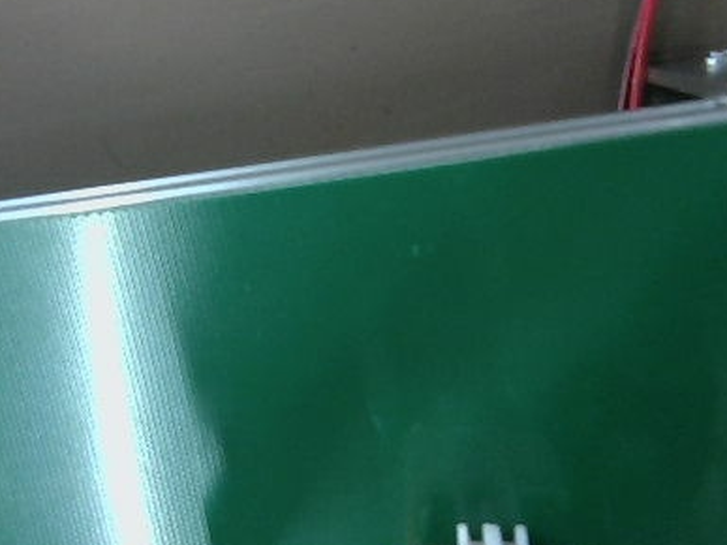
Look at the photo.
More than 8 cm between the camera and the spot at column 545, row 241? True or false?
true
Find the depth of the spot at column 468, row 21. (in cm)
20.2 cm
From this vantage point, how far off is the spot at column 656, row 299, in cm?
14.2 cm
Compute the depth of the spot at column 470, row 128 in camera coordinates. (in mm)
209 mm
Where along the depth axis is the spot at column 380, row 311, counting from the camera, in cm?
14.6 cm
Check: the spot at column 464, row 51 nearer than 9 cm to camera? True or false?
false
